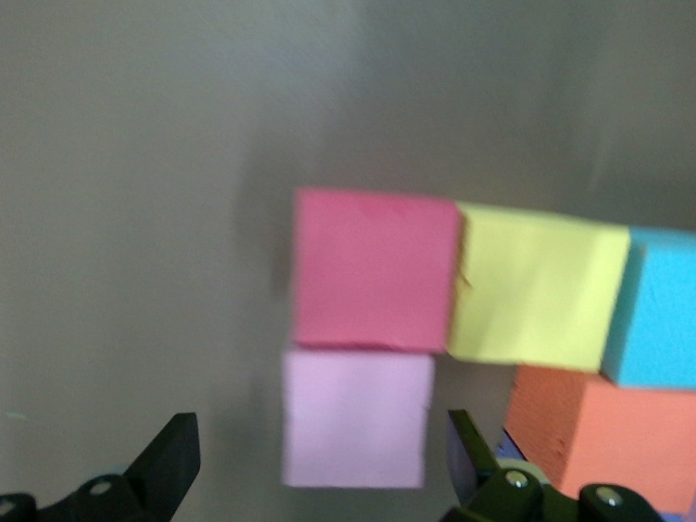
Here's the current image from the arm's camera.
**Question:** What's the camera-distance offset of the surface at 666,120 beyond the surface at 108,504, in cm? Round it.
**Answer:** 11

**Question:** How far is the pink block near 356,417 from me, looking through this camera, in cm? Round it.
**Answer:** 17

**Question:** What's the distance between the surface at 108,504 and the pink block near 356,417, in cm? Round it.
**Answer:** 9

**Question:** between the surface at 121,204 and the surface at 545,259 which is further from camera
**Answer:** surface at 121,204

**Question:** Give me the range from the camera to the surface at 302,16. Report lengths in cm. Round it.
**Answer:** 19

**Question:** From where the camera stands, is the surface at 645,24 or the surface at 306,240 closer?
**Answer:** surface at 306,240

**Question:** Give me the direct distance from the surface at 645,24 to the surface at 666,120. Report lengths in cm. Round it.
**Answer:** 5

